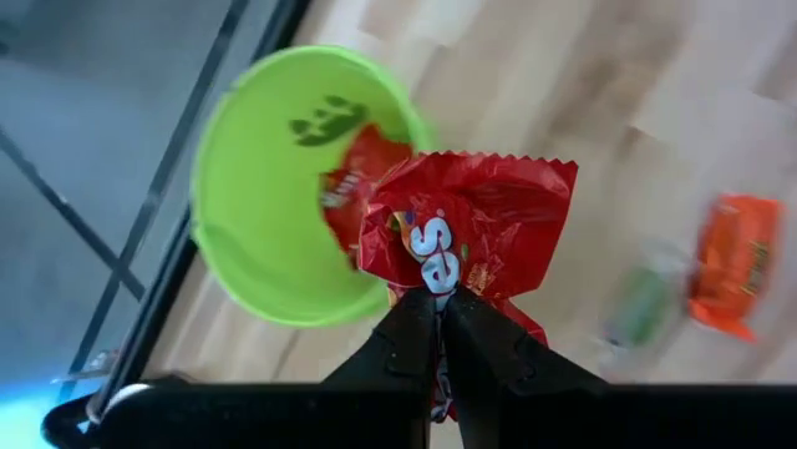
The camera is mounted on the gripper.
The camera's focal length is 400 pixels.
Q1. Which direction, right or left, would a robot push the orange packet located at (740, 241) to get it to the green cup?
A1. left

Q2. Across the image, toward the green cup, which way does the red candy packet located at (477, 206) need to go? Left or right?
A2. left

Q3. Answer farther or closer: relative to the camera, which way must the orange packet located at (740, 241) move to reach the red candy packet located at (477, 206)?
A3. closer

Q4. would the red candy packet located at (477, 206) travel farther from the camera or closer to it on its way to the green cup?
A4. farther

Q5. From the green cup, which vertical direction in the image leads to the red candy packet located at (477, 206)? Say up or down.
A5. down

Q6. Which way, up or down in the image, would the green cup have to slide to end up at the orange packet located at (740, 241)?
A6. down

